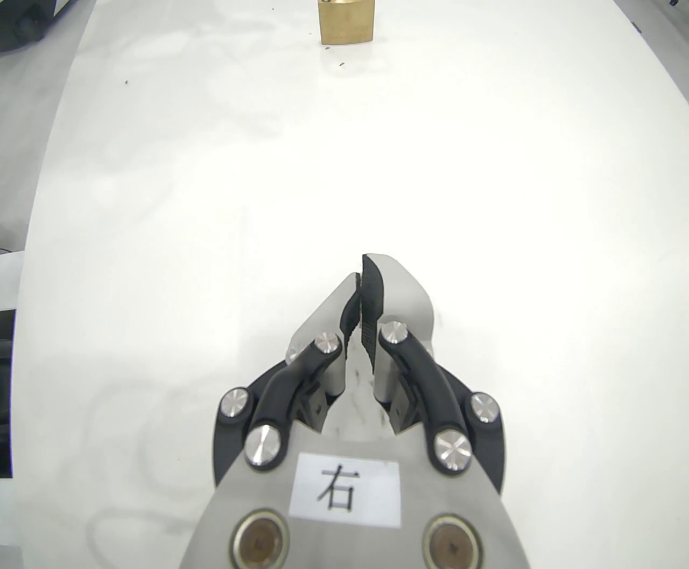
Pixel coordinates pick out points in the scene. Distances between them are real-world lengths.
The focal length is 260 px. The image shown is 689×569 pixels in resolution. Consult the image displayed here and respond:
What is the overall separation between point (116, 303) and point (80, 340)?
0.034 metres

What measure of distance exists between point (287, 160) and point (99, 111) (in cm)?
19.0

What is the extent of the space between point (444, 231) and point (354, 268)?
0.063 metres

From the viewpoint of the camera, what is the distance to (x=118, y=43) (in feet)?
0.754

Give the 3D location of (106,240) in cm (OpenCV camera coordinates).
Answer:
(-17.4, -2.4, 17.0)

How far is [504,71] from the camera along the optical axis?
8.10 inches

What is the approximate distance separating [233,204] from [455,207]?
0.150 metres

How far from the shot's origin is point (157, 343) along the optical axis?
150mm

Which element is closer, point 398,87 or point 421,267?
point 421,267

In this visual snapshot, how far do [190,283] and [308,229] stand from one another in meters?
0.083

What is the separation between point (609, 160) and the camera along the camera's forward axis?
18.3 cm

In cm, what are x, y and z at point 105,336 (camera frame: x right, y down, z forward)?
(-15.7, 4.0, 15.2)

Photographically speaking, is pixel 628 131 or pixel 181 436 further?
pixel 628 131

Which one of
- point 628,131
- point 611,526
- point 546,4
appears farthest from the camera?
point 546,4

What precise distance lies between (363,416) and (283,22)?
0.330 meters

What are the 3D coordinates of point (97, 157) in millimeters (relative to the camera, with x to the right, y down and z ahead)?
(-207, -95, 190)

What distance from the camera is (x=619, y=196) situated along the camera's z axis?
17.5 centimetres

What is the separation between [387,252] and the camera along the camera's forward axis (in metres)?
0.163

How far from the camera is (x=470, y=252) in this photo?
0.163 m

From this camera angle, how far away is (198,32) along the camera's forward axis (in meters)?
0.225

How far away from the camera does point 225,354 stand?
148 millimetres

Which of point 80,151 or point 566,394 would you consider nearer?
point 566,394

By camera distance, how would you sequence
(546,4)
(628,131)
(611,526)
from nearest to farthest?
1. (611,526)
2. (628,131)
3. (546,4)
